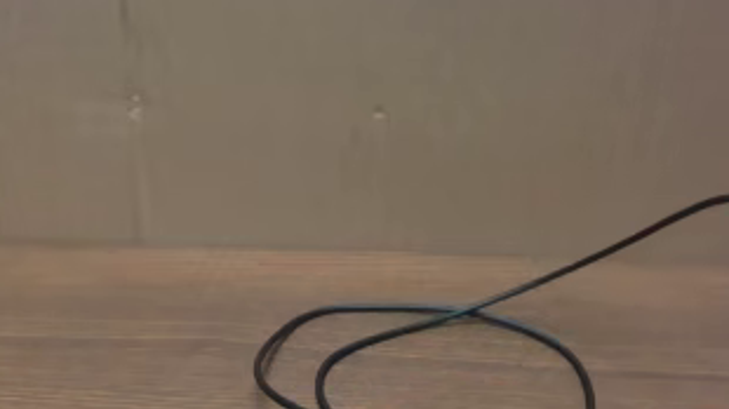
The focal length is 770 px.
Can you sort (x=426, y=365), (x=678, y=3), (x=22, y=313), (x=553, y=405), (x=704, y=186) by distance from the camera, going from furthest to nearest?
1. (x=704, y=186)
2. (x=678, y=3)
3. (x=22, y=313)
4. (x=426, y=365)
5. (x=553, y=405)

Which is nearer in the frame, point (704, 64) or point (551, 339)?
point (551, 339)

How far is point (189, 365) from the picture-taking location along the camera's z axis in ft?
1.501

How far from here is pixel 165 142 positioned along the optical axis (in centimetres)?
60.3

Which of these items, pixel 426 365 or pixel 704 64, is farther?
pixel 704 64

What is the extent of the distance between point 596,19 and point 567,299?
0.199 meters

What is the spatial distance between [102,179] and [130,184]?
0.078 ft

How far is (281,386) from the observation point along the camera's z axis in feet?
1.449

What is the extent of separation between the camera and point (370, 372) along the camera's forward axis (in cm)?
46.2

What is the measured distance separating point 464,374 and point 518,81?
0.776 feet

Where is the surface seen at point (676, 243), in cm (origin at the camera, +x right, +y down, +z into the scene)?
(24.0, 3.3, 63.7)

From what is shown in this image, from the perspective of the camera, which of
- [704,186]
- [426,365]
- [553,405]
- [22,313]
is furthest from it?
[704,186]

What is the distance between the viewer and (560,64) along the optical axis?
592mm

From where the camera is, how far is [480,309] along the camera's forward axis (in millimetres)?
543

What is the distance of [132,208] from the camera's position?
0.619m

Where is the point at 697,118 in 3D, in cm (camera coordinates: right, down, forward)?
(23.9, -6.0, 60.6)

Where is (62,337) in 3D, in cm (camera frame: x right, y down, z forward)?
(-20.0, 8.8, 47.9)

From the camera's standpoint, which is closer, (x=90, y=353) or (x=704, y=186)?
(x=90, y=353)

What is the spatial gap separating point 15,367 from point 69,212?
20.4 cm

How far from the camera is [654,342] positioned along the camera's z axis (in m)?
0.516

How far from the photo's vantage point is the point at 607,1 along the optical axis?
0.579 m

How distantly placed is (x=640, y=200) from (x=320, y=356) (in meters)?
0.295

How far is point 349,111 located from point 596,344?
0.244 metres
